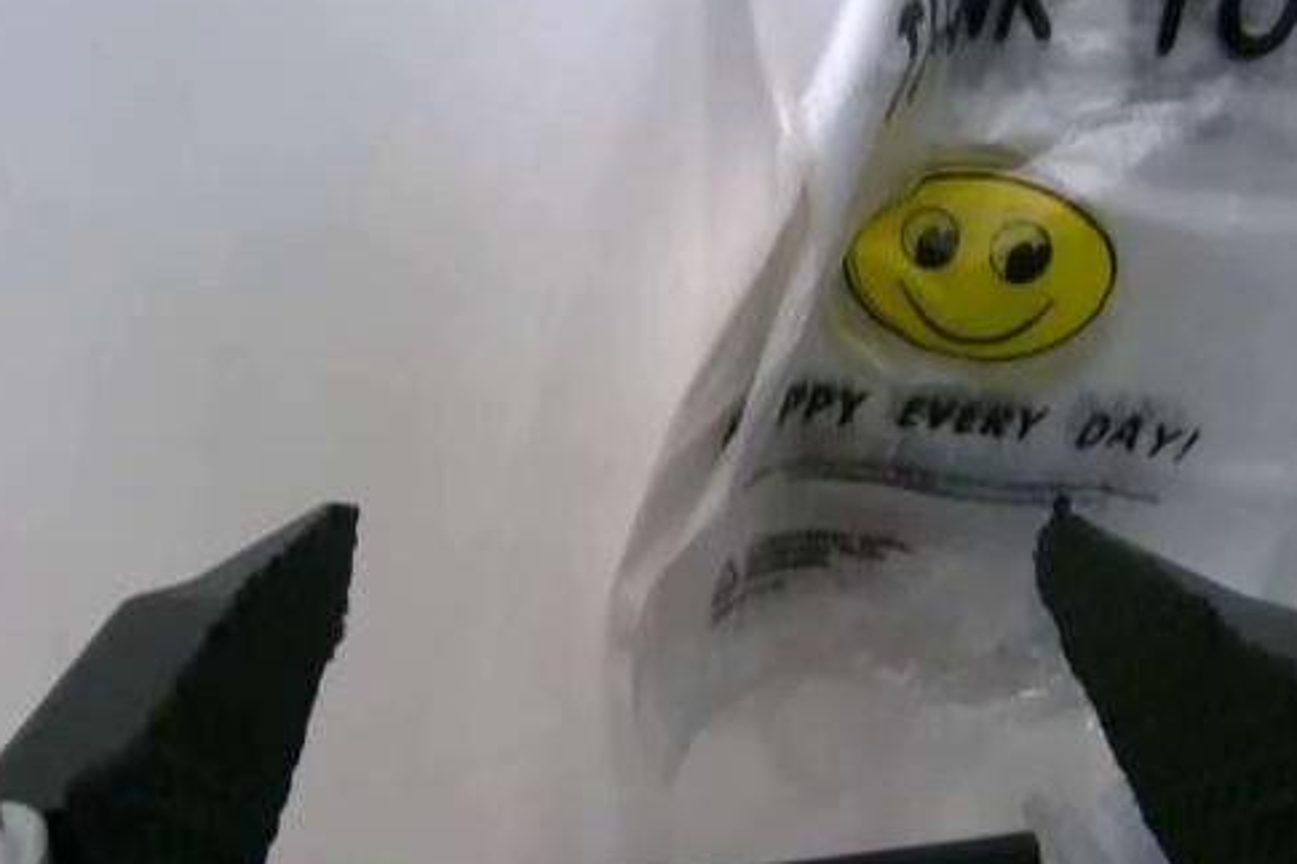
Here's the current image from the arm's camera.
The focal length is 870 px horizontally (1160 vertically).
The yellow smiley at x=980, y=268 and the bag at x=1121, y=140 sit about 6 cm from each other.
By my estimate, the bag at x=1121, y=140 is 34 cm from the camera.
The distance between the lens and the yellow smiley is 37 cm.
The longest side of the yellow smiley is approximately 10 cm.
